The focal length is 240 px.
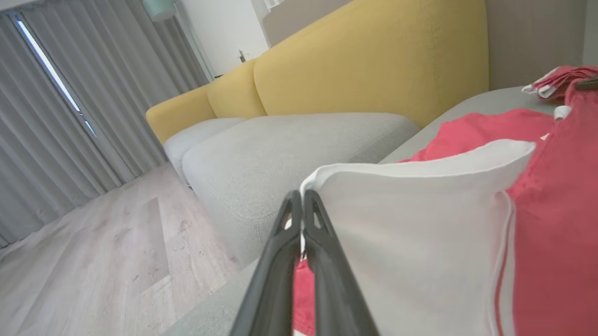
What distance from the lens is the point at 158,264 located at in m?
1.039

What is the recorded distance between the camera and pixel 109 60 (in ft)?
8.744

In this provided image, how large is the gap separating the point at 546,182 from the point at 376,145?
35.9cm

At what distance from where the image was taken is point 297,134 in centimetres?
74.1

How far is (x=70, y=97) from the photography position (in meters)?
2.534

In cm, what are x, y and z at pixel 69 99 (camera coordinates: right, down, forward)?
(-248.3, -74.6, 253.2)

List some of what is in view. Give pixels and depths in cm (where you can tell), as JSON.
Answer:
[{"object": "wooden floor", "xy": [110, 266], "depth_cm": 117.6}, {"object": "yellow backrest", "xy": [380, 56], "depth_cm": 69.8}, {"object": "pale green lamp", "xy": [158, 4]}]

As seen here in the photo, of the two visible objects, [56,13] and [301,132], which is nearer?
[301,132]

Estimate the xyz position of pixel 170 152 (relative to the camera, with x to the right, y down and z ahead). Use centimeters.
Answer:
(-98.0, -11.9, 182.2)

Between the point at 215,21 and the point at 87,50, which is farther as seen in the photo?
the point at 87,50

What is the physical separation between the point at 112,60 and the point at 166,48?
0.602 m

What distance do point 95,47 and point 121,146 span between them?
1103 mm

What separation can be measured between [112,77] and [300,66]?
277.2cm

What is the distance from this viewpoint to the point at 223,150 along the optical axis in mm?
901

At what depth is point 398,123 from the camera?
0.618 meters

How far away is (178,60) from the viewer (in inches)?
119.09

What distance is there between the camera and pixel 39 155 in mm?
2463

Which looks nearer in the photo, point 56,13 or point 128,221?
point 128,221
